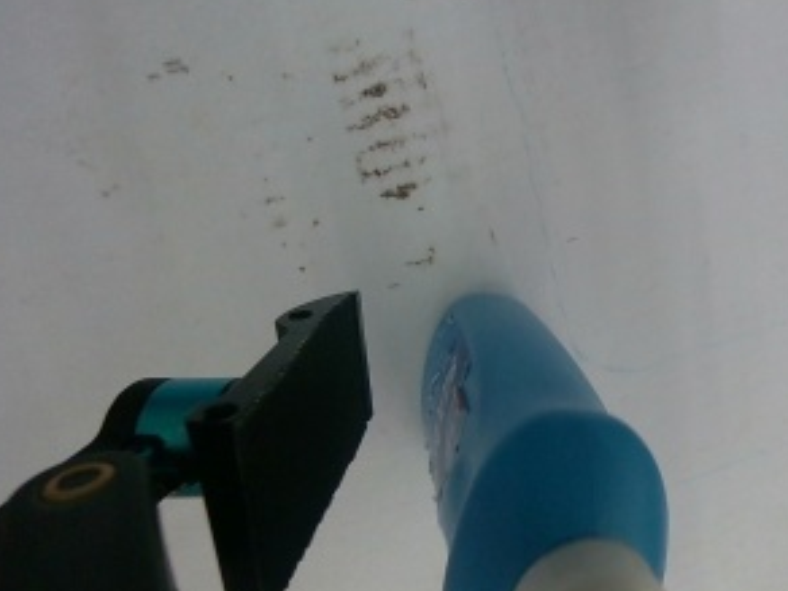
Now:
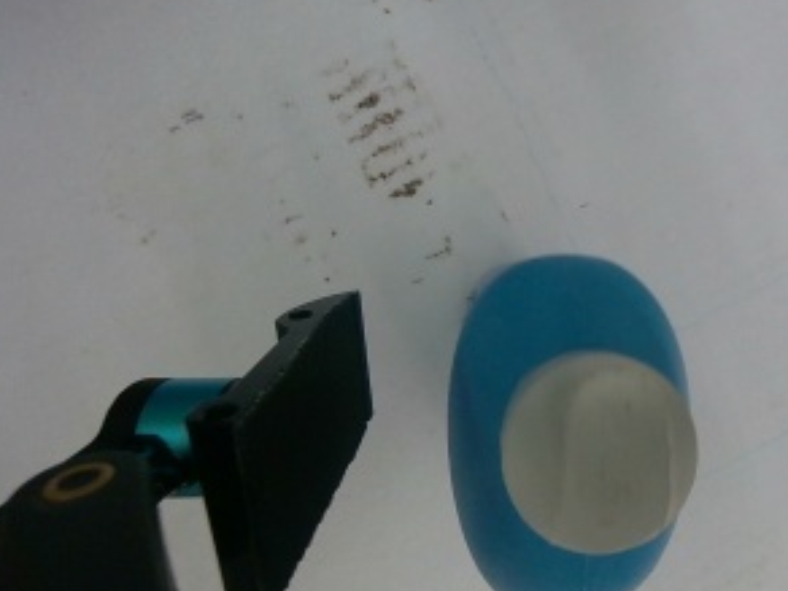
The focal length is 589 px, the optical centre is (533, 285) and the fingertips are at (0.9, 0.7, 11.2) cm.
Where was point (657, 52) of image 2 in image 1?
[674, 99]
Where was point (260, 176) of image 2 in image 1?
[244, 148]
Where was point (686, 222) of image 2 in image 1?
[665, 272]
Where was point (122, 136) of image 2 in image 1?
[91, 72]
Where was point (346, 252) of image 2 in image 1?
[326, 244]
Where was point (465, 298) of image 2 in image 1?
[440, 309]
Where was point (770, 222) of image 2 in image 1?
[741, 284]
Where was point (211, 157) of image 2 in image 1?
[193, 117]
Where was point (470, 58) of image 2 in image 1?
[490, 65]
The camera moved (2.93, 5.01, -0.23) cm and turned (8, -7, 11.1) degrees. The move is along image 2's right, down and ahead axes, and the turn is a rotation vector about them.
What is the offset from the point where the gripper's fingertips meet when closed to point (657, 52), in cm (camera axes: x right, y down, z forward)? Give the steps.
In image 1: (674, 99)
Lens distortion: small
Without the rotation = (674, 99) rotated by (-8, 7, -11.1) degrees = (715, 151)
Shift in y = 151 − 52 = 99 px
Pixels from centre = 151 − 285 = -134 px
Depth = (focal length × move down − pixels from centre × move ahead) / shift = (589 × 5.01 − (-134) × (-0.23)) / 99 = (2950.89 − 30.82) / 99 = 2920.07 / 99 = 29.5 cm
Right of the camera = (x − centre x) × depth / focal length = (657 − 533) × 29.5 / 589 = 6.2 cm
Down from the camera = (y − centre y) × depth / focal length = (52 − 285) × 29.5 / 589 = -11.7 cm
Offset = (right, down, depth) − fingertips = (6.2, -11.7, 29.5) − (0.9, 0.7, 11.2) = (5.3, -12.4, 18.3) cm
Would closing now pinch that exact spot? no
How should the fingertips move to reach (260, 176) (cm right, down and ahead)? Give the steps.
In image 1: (244, 148)
Lens distortion: small
Without the rotation = (244, 148) rotated by (-8, 7, -11.1) degrees = (320, 284)
Shift in y = 284 − 176 = 108 px
Pixels from centre = 284 − 285 = -1 px
Depth = (focal length × move down − pixels from centre × move ahead) / shift = (589 × 5.01 − (-1) × (-0.23)) / 108 = (2950.89 − 0.23) / 108 = 2950.66 / 108 = 27.3 cm
Right of the camera = (x − centre x) × depth / focal length = (260 − 533) × 27.3 / 589 = -12.7 cm
Down from the camera = (y − centre y) × depth / focal length = (176 − 285) × 27.3 / 589 = -5.1 cm
Offset = (right, down, depth) − fingertips = (-12.7, -5.1, 27.3) − (0.9, 0.7, 11.2) = (-13.6, -5.8, 16.1) cm
Would closing now pinch that exact spot? no
